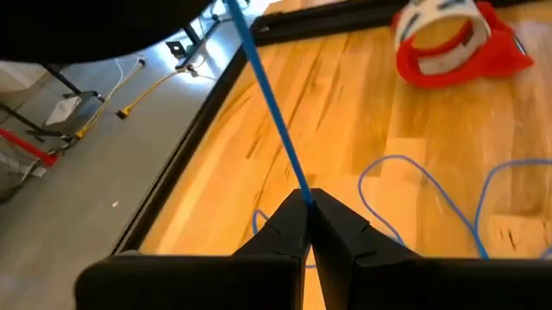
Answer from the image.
[request] Can you tell how far the spot at pixel (266,155) is from the camera? Reply in plain English.
[reply] 36.3 centimetres from the camera.
[request] Range to the spot at pixel (187,211)? Reply in plain English.
[reply] Its depth is about 35.7 centimetres.
[request] I'd like the distance from the camera to the spot at pixel (184,173). Reply in plain English.
[reply] It's 40.4 centimetres away.
[request] quick q: the spot at pixel (536,177) farther from cam than the spot at pixel (23,92)?
[reply] no
[request] How far back from the lens is the spot at pixel (536,38)? Reply in plain English.
[reply] 31.2 centimetres from the camera.
